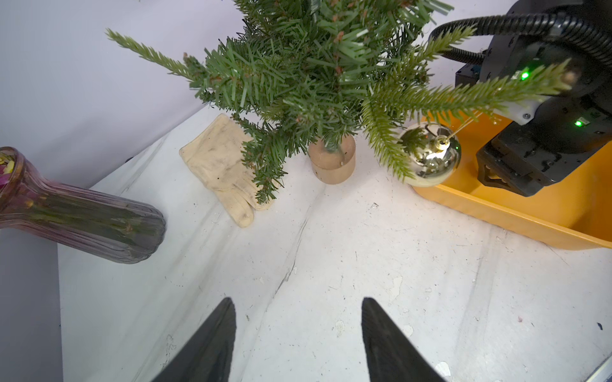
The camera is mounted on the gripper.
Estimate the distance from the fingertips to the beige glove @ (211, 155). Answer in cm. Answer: 42.6
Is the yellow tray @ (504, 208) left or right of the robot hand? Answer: right
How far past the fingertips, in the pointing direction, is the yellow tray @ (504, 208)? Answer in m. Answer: 0.149
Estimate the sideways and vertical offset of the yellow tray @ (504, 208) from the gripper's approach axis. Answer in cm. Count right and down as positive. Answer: (23.6, 4.4)
